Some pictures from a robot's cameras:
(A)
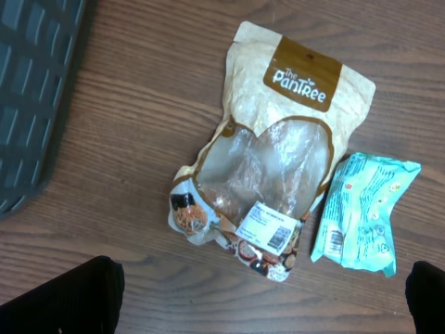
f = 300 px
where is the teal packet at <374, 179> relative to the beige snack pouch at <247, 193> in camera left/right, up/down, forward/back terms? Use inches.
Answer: right 4.7, up 0.5, forward 0.5
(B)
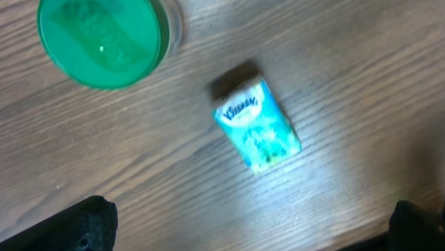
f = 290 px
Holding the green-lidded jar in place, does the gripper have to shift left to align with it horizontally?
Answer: Yep
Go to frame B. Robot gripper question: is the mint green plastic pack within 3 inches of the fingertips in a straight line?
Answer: Nope
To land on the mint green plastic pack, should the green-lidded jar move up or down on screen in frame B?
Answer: down
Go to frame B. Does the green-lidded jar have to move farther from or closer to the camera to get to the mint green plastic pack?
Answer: farther
